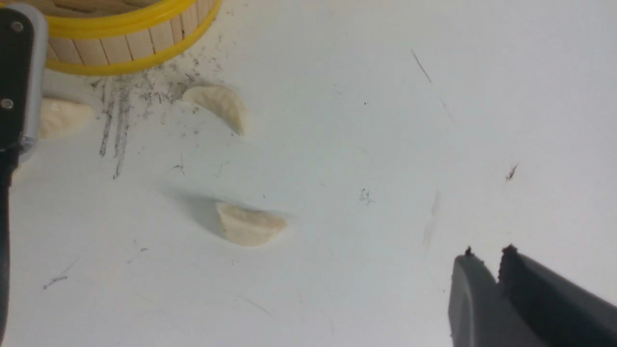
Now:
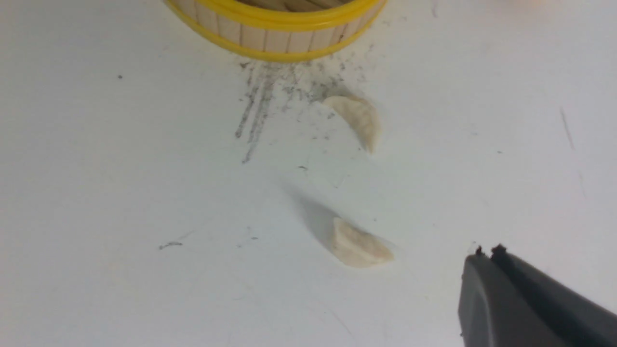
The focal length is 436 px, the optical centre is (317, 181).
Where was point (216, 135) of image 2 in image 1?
[79, 157]
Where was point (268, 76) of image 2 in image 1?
[121, 88]
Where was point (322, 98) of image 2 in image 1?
[181, 95]
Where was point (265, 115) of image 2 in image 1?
[127, 126]
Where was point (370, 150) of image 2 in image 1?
[242, 132]
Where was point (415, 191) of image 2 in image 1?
[297, 160]
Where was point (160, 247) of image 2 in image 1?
[43, 283]
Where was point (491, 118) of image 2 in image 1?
[352, 77]
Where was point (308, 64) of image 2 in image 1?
[161, 68]
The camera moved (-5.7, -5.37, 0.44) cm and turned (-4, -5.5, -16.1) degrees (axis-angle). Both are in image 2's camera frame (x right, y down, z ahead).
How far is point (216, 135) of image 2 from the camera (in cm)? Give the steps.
In image 1: (79, 157)
Lens distortion: small
Corrected for the turn = (79, 157) rotated by (4, 5.5, 16.1) degrees = (147, 71)
Disparity in x = 147 − 216 = -69 px
Pixels from centre = 147 − 317 = -170 px
Depth = (focal length × move right − pixels from centre × move ahead) ÷ disparity = (436 × (-5.7) − (-170) × 0.44) ÷ (-69) = (-2485.2 − (-74.8)) ÷ (-69) = -2410.4 ÷ (-69) = 34.9 cm
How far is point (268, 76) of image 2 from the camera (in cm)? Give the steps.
In image 1: (121, 88)
Lens distortion: small
Corrected for the turn = (121, 88) rotated by (4, 5.5, 16.1) degrees = (202, 15)
Disparity in x = 202 − 268 = -66 px
Pixels from centre = 202 − 317 = -115 px
Depth = (focal length × move right − pixels from centre × move ahead) ÷ disparity = (436 × (-5.7) − (-115) × 0.44) ÷ (-66) = (-2485.2 − (-50.6)) ÷ (-66) = -2434.6 ÷ (-66) = 36.9 cm
